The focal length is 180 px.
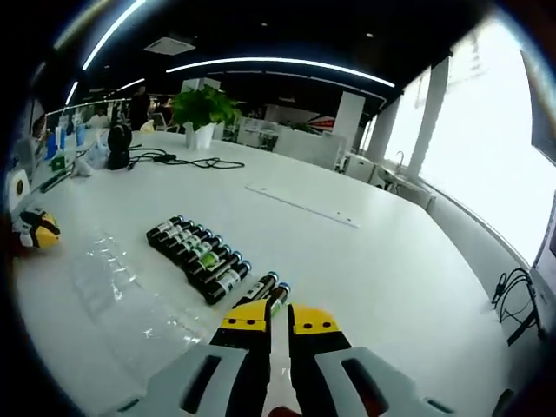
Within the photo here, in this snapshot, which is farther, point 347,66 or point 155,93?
point 155,93

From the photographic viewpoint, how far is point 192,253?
7.85 inches

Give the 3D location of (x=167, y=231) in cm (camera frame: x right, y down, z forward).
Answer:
(-16.6, 2.5, 21.9)

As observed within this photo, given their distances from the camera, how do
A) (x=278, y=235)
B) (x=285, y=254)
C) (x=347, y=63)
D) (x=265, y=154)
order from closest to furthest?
(x=285, y=254) → (x=278, y=235) → (x=265, y=154) → (x=347, y=63)

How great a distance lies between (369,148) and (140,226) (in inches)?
232.18

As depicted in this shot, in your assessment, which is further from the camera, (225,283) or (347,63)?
(347,63)

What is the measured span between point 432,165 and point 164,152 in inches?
95.12

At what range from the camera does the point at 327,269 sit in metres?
0.26

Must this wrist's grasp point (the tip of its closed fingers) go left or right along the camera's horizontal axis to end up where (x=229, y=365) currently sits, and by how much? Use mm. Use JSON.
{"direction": "left", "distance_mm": 32}

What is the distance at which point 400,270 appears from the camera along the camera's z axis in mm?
288

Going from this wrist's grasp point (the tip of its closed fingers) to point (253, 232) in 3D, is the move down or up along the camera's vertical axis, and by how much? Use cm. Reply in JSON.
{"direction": "up", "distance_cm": 2.5}

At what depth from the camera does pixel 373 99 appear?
4.40m

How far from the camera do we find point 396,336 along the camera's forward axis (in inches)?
6.26

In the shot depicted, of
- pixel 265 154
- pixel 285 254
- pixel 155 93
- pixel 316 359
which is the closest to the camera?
pixel 316 359

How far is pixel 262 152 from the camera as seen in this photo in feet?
3.28

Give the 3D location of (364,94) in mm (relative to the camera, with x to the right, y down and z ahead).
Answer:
(2380, -3609, 4304)

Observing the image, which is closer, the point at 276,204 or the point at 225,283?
the point at 225,283

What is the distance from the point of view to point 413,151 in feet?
7.07

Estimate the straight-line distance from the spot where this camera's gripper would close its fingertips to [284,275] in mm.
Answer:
106

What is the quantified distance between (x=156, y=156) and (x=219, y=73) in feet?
20.54

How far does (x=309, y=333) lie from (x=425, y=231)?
665 millimetres

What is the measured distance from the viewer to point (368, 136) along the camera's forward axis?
5152 millimetres

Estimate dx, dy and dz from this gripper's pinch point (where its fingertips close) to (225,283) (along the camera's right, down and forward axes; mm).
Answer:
(-75, 18, 49)

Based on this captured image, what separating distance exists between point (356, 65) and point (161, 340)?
15.994ft

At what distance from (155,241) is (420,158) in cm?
273.5

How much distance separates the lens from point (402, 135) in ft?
9.68

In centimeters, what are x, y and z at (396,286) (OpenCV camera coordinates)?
(18.4, 12.0, 24.7)
